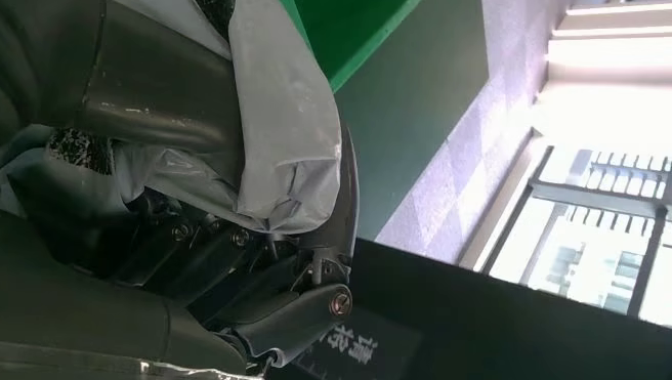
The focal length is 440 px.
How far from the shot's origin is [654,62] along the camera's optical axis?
3.248 m

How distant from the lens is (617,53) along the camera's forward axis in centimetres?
338.8

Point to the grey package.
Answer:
(270,146)

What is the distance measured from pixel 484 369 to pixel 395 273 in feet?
0.259

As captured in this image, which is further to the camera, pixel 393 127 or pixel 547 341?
pixel 393 127

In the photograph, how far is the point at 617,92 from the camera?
131.09 inches

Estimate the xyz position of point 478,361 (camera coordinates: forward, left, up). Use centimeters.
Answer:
(23.0, -7.4, -9.0)

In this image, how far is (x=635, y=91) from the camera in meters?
3.253

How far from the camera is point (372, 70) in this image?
68.5cm

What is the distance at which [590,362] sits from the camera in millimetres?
213

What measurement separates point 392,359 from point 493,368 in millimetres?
53

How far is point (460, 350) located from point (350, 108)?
0.479 m

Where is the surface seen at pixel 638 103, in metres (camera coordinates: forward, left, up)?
(3.309, -2.163, 0.612)

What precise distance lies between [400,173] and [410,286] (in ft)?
1.885

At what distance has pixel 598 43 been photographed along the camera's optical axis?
3.429 metres

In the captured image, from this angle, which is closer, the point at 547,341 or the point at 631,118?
the point at 547,341

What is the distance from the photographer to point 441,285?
0.267 meters

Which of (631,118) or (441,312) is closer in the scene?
(441,312)
